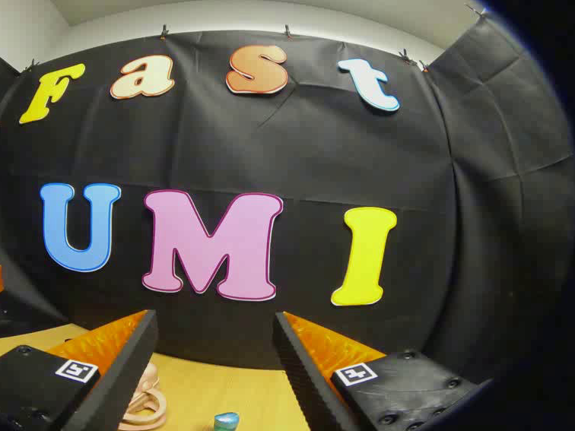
<question>Distance of the black cloth wall @ (260, 154) from the lens in cm? Leave out the unit.</question>
<answer>63.9</answer>
<question>Give me the depth of the point at (382, 318). Answer in cm. Leave out the unit.</question>
<answer>65.6</answer>
<question>Tell me the distance between the camera and the wooden tabletop @ (192, 390). Answer in cm. Leave out the unit.</question>
<answer>48.3</answer>
